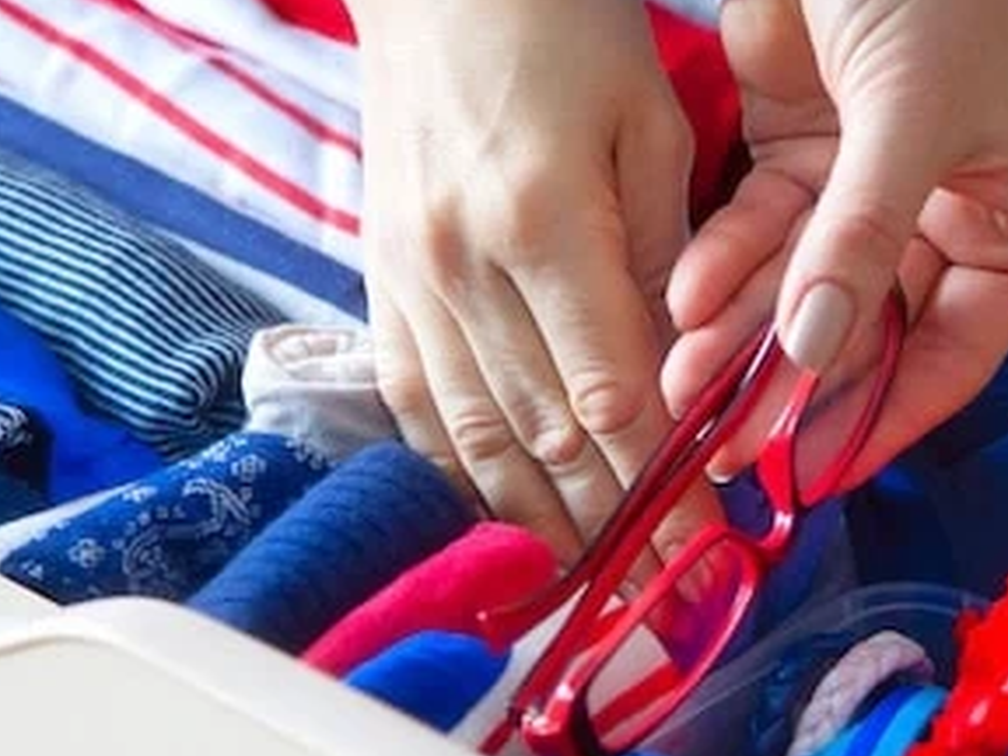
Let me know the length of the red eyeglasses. 5.3 inches.
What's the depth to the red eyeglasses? 47.1 inches.
